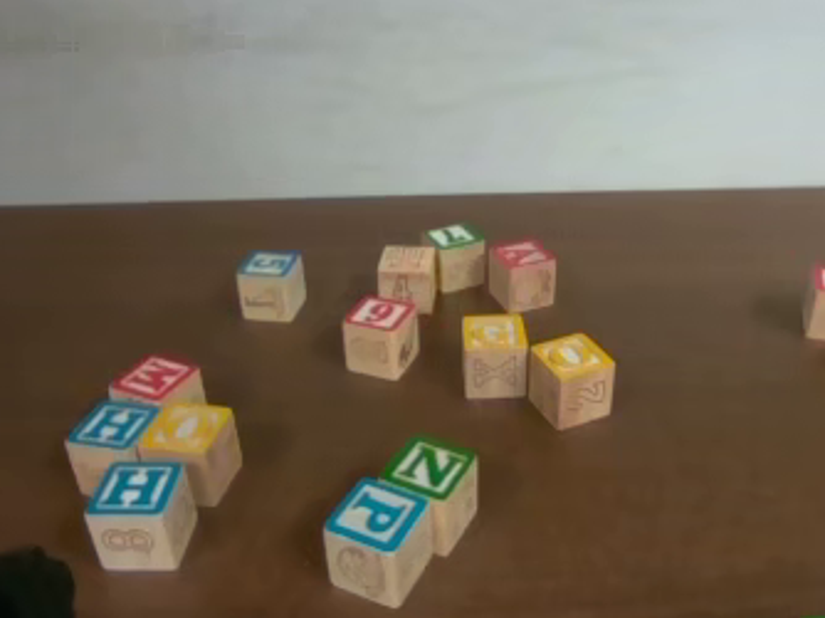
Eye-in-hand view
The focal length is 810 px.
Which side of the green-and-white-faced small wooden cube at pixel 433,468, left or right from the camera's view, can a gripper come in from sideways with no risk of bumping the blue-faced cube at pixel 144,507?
Right.
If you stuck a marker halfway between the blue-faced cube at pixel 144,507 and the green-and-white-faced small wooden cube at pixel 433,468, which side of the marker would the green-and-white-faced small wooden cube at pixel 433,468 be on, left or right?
Right.
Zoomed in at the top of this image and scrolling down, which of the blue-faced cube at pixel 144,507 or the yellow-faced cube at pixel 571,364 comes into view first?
The yellow-faced cube.
